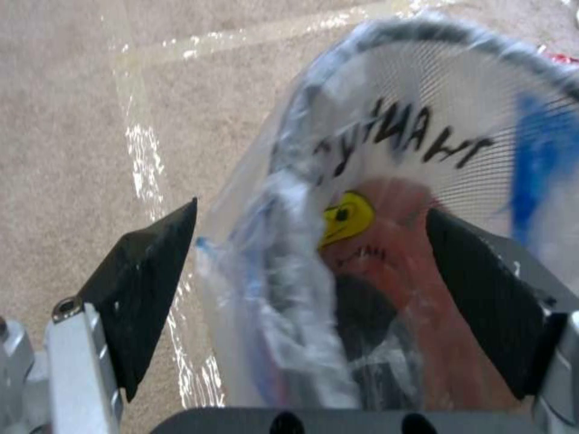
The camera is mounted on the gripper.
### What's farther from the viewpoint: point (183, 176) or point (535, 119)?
point (183, 176)

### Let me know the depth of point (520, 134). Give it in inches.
approx. 7.9 inches

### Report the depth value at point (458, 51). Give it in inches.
approx. 7.5 inches

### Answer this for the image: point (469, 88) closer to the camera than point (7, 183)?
yes

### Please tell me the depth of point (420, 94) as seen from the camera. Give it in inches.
approx. 8.1 inches

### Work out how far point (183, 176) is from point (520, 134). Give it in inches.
approx. 15.2 inches

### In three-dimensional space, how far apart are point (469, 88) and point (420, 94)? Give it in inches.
approx. 1.2 inches

